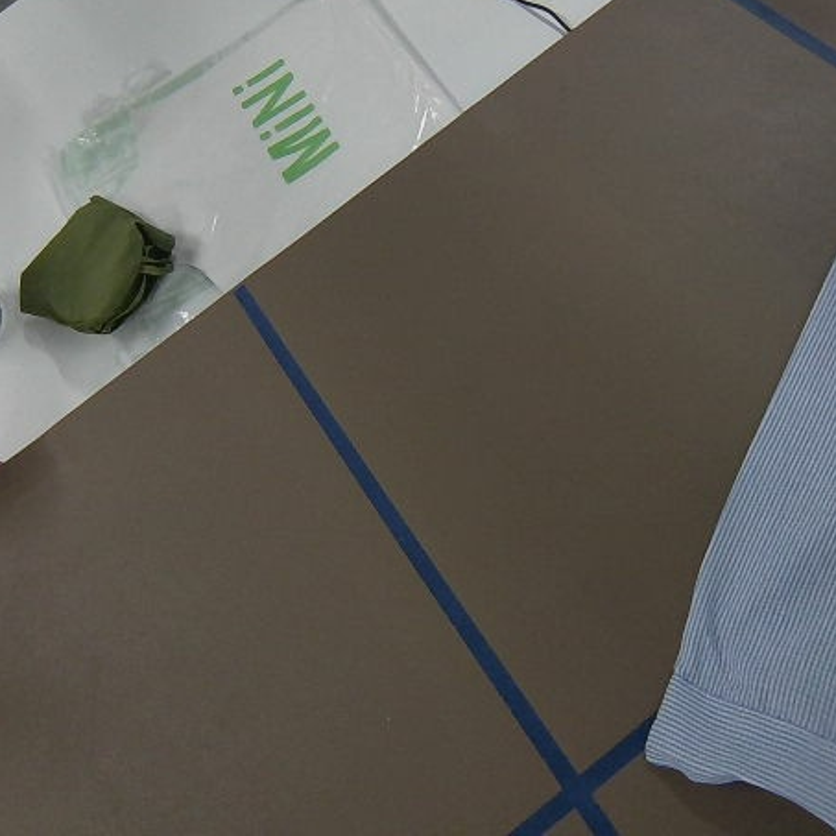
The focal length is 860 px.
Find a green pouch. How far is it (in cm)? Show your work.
Pixel: (102, 264)
Edges: (55, 317), (141, 220)
Size in the image = √((141 - 55)² + (317 - 220)²) = 130 px
Physical size ≈ 11.0 cm
Depth = focal length · physical size / size in the image = 860 · 11.0 / 130 = 72.8 cm
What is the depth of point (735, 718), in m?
0.402
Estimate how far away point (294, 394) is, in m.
0.554
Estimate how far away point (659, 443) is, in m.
0.478
